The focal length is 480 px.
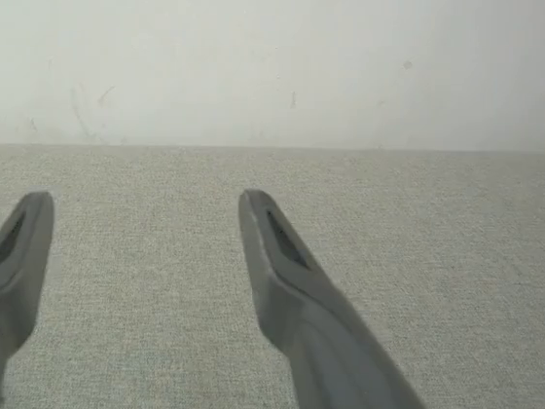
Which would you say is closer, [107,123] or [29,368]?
[29,368]

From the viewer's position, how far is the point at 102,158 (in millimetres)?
413

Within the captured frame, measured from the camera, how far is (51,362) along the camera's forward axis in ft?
0.76

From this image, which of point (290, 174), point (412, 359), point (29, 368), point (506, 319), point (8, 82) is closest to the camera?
point (29, 368)

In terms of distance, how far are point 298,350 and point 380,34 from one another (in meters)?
0.53

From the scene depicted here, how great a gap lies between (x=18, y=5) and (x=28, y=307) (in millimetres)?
493

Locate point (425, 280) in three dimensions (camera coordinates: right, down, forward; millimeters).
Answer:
(89, 45, 324)

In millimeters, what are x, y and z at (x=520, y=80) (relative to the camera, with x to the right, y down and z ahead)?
(290, -149, 625)

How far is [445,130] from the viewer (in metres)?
0.65

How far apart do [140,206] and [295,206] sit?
0.379 ft

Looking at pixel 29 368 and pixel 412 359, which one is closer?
pixel 29 368

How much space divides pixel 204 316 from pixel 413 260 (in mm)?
143

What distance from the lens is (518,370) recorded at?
28.1 cm

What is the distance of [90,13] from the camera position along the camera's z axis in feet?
1.55

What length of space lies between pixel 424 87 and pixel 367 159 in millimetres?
197

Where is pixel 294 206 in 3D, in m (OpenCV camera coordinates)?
(0.014, 0.002, 0.374)

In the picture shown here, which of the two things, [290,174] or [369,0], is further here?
[369,0]

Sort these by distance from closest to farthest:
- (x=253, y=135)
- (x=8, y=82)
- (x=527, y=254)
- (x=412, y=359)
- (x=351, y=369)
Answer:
1. (x=351, y=369)
2. (x=412, y=359)
3. (x=527, y=254)
4. (x=8, y=82)
5. (x=253, y=135)

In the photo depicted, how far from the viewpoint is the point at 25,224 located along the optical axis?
85mm

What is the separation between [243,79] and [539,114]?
14.73 inches

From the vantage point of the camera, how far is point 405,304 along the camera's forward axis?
0.30 meters

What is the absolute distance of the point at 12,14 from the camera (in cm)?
45.6

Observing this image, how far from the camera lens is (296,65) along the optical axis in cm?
55.9
